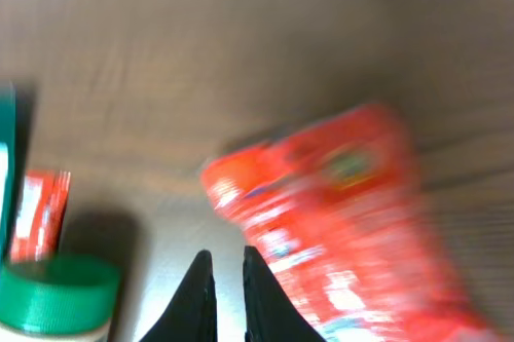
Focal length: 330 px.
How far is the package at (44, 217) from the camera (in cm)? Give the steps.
Real span ≈ 3.0 cm
Opposite edges: (18, 212), (61, 221)
Apparent span = sqrt((61 - 18)^2 + (221 - 212)^2) = 44 px
Distance from the camera = focal length * real span / apparent span = 330 * 3.0 / 44 = 22.5 cm
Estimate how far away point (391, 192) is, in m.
0.186
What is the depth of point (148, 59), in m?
0.232
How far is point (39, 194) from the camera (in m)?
0.227
